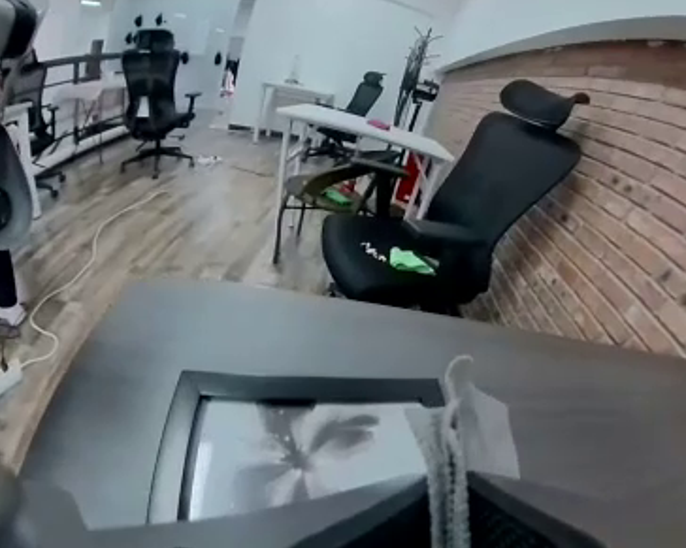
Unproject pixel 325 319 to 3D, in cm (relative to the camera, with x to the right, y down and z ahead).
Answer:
(-1.4, 3.4, 22.4)

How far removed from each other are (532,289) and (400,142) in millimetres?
907

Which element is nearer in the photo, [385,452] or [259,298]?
[385,452]

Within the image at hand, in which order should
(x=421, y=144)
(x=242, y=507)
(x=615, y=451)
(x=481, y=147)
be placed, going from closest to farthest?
(x=242, y=507)
(x=615, y=451)
(x=481, y=147)
(x=421, y=144)

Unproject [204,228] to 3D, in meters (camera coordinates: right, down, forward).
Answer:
(-0.887, -0.300, 1.915)

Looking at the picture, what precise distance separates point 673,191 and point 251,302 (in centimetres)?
82.4

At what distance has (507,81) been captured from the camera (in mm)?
1424

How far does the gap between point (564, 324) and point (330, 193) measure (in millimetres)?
1229

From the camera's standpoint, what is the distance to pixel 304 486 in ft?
0.38

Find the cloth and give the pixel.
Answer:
(470, 417)

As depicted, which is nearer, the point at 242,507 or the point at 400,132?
the point at 242,507

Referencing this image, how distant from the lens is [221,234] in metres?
1.88

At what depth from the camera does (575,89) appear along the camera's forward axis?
2.581 ft

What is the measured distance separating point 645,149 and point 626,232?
245 mm

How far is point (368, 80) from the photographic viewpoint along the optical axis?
3379 mm

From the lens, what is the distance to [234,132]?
435.9cm

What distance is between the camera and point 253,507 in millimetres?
106

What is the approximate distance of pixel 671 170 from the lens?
14.58 inches
